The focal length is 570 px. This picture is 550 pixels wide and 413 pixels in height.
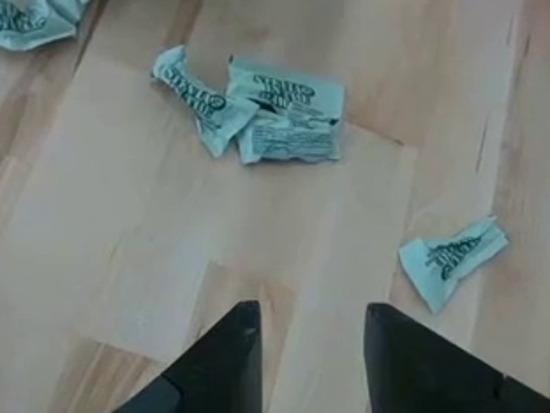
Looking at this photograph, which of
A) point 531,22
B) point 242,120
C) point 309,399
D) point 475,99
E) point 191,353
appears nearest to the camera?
point 191,353

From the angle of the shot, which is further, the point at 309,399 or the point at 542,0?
the point at 542,0

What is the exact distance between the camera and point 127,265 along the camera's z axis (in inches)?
9.72

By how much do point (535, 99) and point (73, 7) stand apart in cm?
25.5

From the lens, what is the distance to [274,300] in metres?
0.258

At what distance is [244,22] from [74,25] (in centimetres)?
8.5

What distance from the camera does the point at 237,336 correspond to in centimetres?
8.9

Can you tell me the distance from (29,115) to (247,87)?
4.01 inches

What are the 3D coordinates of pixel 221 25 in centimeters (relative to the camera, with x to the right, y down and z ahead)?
(-2.8, -9.3, 29.6)

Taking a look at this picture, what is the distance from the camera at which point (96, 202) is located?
252mm

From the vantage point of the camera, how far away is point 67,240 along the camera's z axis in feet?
0.800

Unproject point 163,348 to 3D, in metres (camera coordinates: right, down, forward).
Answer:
(-0.048, 0.060, 0.240)

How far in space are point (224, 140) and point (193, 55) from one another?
0.050 meters

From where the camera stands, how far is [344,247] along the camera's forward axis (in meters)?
0.275

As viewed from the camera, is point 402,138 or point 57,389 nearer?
point 57,389

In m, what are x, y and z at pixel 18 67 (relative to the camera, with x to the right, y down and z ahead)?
(-0.118, -0.064, 0.262)

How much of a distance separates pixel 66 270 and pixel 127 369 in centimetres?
4.9

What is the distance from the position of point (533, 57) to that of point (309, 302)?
8.14 inches

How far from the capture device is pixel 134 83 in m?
0.274

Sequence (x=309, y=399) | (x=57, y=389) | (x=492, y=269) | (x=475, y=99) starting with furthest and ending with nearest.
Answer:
(x=475, y=99) > (x=492, y=269) > (x=309, y=399) > (x=57, y=389)

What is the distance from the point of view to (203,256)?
25.6 centimetres

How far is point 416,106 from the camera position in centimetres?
31.1

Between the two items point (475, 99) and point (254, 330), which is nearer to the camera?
point (254, 330)
